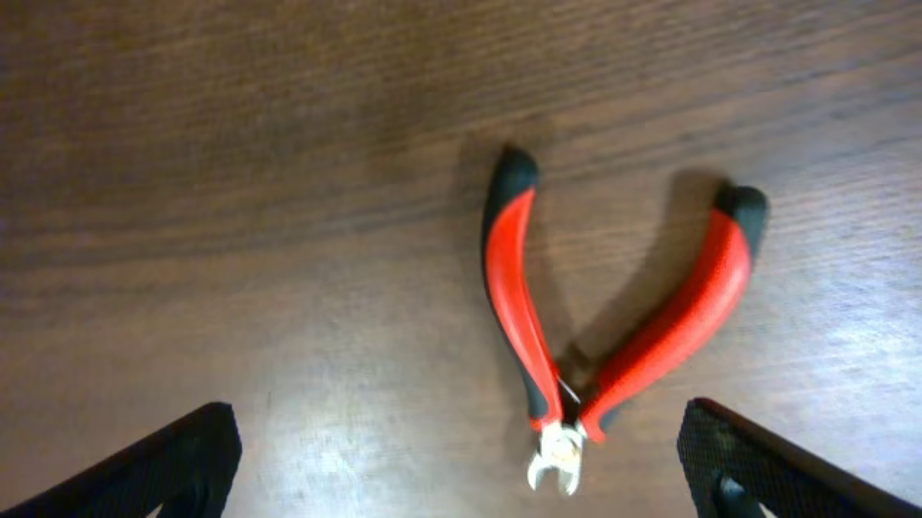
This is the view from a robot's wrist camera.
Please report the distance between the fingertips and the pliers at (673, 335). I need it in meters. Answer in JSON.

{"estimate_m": 0.067}

